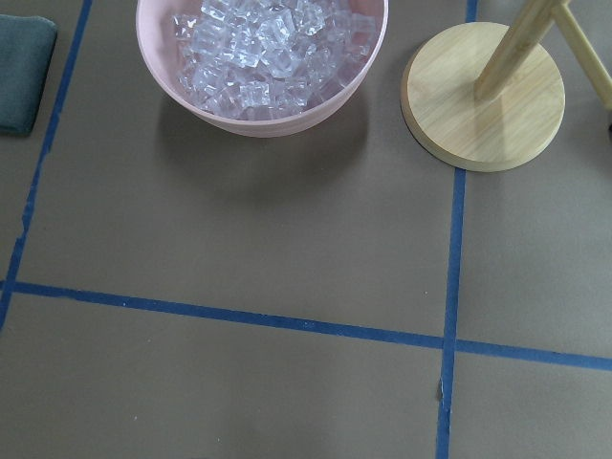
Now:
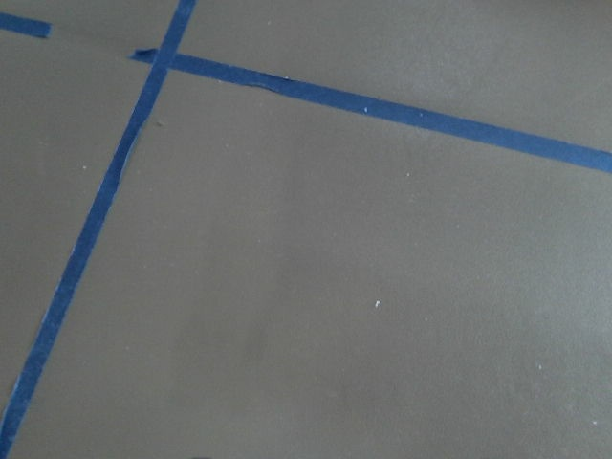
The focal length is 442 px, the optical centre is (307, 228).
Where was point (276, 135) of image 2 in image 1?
[76, 327]
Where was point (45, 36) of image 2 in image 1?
out of view
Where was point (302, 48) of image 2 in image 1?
[87, 270]
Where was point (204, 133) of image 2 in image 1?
[35, 331]
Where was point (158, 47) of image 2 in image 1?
[4, 279]
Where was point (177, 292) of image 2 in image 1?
[28, 428]
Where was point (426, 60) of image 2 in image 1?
[157, 269]
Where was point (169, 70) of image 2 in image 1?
[12, 293]
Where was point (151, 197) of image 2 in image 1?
[9, 374]
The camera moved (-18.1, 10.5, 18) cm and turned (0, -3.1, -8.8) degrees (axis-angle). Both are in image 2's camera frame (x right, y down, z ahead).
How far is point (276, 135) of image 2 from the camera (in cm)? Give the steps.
Match in image 1: (76, 327)
Lens distortion: small
With the camera's turn undone = (76, 327) rotated by (0, 3.1, 8.8) degrees = (94, 291)
Shift in x = 94 - 276 = -182 px
Pixels from centre = 94 - 307 = -213 px
Depth = (focal length · move right - pixels from centre · move ahead) / shift = (442 · (-18.1) - (-213) · 18) / (-182) = (-8000.2 - (-3834)) / (-182) = -4166.2 / (-182) = 22.9 cm
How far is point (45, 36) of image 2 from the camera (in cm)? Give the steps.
Match in image 1: out of view, so can't triangulate
Estimated depth ≈ 24.9 cm
